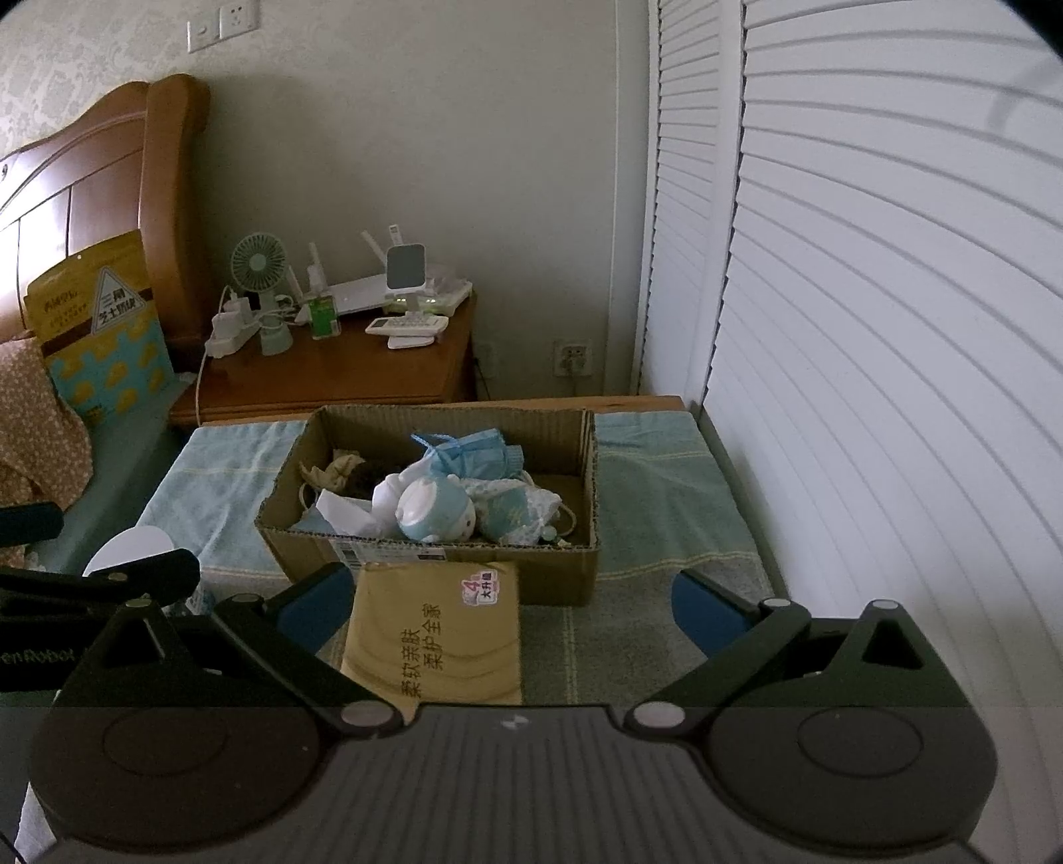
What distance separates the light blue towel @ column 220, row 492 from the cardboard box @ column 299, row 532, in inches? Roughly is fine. 8 in
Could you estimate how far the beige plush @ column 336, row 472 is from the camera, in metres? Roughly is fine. 0.39 m
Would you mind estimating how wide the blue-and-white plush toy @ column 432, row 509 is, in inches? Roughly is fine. 2 in
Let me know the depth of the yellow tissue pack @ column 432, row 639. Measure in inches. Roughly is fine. 9 in
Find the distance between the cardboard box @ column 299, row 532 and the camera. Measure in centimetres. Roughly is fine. 29 cm
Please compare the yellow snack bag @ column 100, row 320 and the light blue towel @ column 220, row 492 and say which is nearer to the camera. the light blue towel
